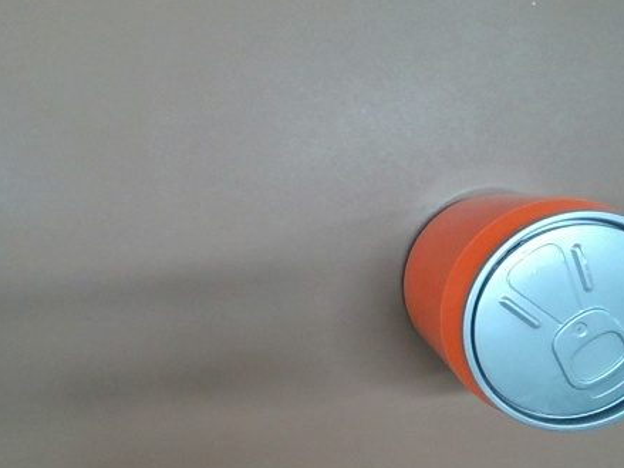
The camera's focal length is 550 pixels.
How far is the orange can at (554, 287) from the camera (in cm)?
39.3
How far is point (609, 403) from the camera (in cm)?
41.6
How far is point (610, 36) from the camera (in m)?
0.539
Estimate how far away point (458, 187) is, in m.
0.576
